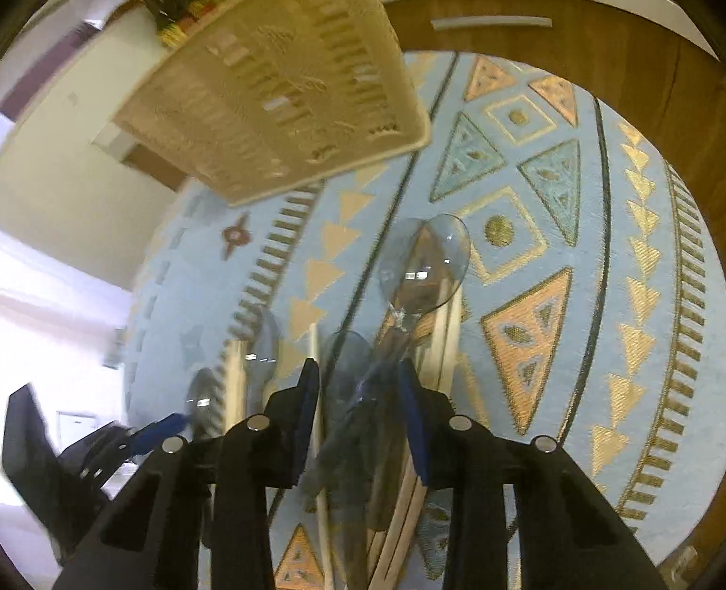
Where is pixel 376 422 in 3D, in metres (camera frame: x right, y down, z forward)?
(0.007, 0.067, 0.143)

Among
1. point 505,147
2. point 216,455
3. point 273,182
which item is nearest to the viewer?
point 216,455

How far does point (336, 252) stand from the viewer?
0.182 m

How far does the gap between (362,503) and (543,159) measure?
0.773ft

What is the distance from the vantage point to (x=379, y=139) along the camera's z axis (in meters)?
0.175

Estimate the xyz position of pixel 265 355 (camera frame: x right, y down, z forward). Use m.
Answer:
(-0.065, 0.040, 0.181)

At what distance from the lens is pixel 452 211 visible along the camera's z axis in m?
0.161

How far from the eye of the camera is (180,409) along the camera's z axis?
0.662 ft

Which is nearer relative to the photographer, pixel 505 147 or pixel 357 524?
pixel 357 524

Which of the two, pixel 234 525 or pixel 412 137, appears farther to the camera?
pixel 412 137

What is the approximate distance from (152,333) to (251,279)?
155 mm

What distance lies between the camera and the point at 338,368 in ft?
0.524

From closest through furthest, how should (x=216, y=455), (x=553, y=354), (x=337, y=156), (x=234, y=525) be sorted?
(x=234, y=525) < (x=216, y=455) < (x=553, y=354) < (x=337, y=156)

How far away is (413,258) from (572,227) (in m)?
0.097

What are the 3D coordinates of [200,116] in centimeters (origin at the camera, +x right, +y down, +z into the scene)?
(-10.0, -11.2, 13.4)

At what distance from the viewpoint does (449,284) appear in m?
0.150

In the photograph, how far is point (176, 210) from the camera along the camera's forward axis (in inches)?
11.55

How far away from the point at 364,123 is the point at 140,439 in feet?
0.932

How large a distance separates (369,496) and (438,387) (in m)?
0.073

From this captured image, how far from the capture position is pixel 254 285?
0.202m

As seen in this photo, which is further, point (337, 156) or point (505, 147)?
point (337, 156)

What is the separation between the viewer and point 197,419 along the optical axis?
0.191 metres

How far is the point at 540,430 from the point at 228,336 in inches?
8.28
